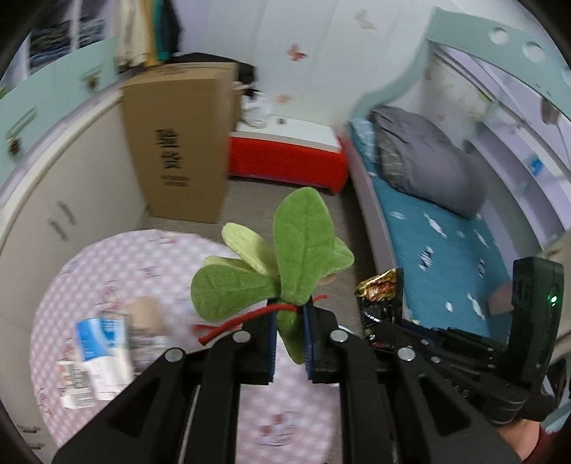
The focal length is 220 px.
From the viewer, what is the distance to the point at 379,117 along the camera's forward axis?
1.19 m

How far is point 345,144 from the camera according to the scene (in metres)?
1.46

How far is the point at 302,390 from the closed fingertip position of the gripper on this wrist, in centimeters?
22.5

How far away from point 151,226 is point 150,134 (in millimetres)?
584

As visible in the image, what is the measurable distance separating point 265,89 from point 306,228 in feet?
4.91

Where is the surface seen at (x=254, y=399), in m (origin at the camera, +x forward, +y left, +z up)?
(0.242, 0.045, -0.221)

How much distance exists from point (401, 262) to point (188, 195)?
3.474 ft

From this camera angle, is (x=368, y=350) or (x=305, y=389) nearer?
(x=368, y=350)

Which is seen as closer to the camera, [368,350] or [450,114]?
[368,350]

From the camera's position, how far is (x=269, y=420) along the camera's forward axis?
227 mm

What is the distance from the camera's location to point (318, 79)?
1155mm

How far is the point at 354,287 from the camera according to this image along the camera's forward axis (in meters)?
1.18

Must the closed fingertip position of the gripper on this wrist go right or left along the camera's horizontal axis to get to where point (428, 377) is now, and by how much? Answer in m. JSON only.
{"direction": "right", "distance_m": 0.047}

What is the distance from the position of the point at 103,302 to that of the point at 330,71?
1.57 metres

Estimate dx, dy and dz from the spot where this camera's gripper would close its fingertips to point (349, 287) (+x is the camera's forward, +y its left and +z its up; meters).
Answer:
(1.049, -0.346, -0.234)

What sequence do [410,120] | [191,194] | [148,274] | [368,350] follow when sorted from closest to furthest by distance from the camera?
[368,350], [148,274], [191,194], [410,120]

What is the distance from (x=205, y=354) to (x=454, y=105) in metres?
2.05

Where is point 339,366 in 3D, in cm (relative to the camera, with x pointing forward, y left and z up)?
(6.8, -1.8, -4.5)

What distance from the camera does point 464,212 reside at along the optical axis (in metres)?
1.10

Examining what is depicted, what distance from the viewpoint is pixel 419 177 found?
978mm

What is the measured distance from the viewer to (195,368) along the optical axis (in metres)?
0.07

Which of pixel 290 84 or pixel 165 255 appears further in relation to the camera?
pixel 290 84

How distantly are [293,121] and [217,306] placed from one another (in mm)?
1531

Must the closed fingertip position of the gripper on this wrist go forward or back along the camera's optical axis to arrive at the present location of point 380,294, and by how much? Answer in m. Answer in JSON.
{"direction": "forward", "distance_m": 0.050}

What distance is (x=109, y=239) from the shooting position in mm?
319

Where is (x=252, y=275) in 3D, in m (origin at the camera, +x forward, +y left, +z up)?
(0.114, 0.018, -0.019)

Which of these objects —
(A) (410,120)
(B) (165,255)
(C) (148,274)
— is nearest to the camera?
(C) (148,274)
